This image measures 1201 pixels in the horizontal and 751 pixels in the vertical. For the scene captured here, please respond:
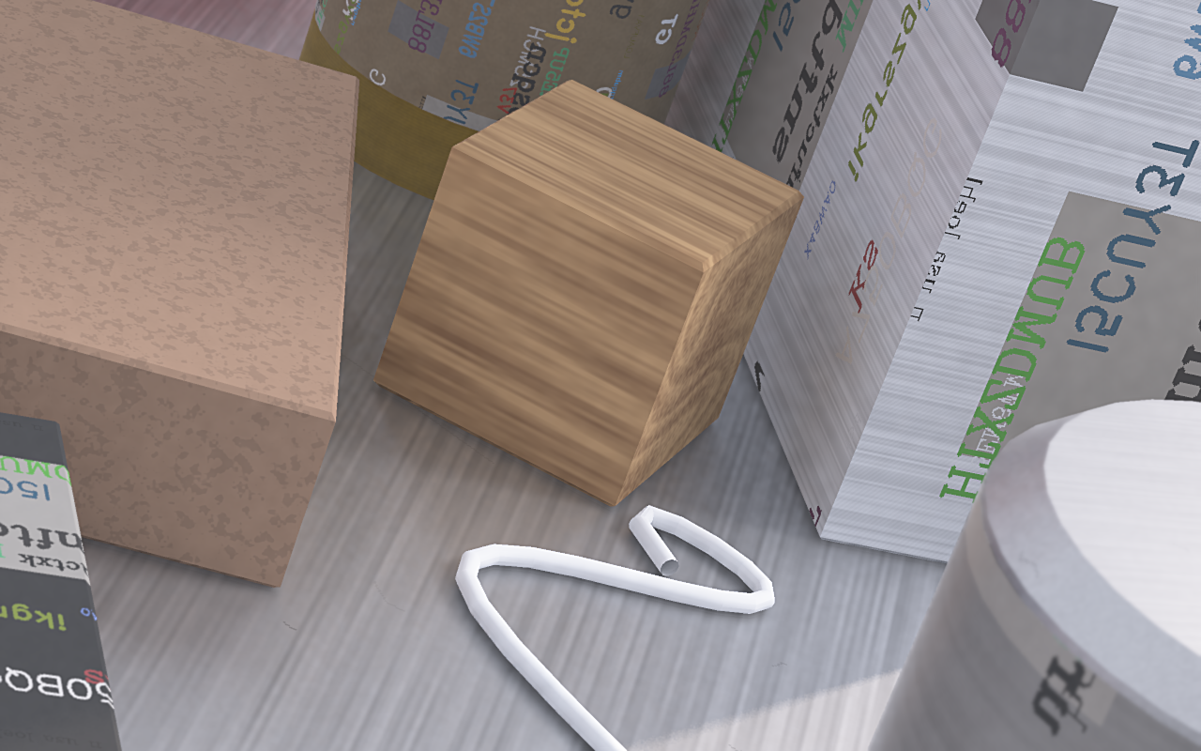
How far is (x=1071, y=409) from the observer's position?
1.837 ft

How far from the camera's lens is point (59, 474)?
0.45 metres

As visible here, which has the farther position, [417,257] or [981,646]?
[417,257]

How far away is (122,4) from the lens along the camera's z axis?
65.9cm

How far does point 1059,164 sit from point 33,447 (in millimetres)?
167

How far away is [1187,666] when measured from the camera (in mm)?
298

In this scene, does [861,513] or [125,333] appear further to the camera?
[861,513]

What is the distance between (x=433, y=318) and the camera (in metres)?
0.55

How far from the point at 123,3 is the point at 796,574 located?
0.609ft

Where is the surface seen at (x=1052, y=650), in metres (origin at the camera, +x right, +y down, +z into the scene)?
(0.038, 0.023, 0.304)

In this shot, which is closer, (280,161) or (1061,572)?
(1061,572)

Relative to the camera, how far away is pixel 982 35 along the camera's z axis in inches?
21.29

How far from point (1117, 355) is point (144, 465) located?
6.15 inches

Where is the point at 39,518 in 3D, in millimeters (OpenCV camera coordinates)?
(-68, 17, 438)

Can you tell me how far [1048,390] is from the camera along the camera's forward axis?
0.56 metres

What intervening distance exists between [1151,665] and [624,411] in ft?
0.82

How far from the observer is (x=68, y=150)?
53.2 centimetres

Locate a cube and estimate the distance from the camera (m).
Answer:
(585, 288), 0.541 m
